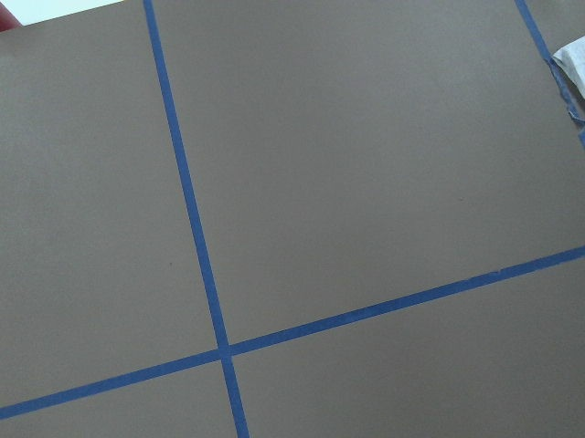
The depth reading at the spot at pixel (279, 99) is 45.3 centimeters.
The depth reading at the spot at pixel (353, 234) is 41.8 centimeters.
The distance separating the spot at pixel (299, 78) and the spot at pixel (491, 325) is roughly 31.3 centimeters.
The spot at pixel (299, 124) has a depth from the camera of 44.6 centimeters.
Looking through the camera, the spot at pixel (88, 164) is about 44.2 centimeters away.
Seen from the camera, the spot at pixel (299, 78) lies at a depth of 45.8 centimeters.
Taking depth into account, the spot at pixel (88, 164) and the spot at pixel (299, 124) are 22.4 centimeters apart.
